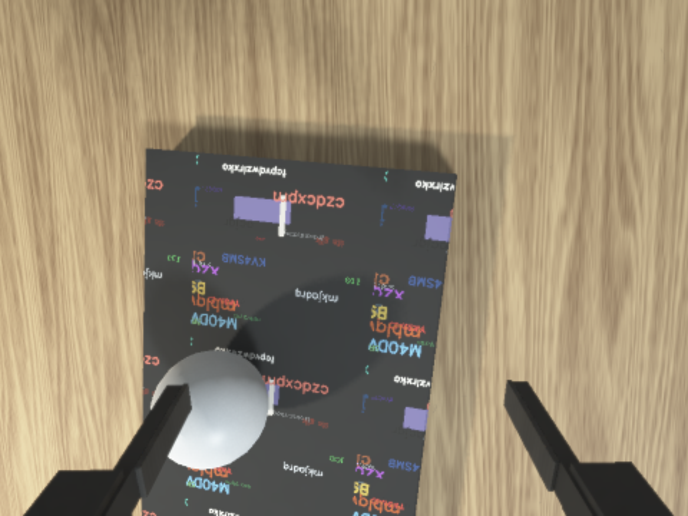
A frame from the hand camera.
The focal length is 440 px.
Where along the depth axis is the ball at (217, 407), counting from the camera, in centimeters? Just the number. 20.0
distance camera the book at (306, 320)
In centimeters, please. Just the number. 23.9
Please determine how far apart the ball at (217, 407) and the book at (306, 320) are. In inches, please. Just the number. 2.5
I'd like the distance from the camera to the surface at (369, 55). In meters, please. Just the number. 0.230
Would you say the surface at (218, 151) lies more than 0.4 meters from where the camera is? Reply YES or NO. NO
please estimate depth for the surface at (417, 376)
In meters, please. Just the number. 0.230
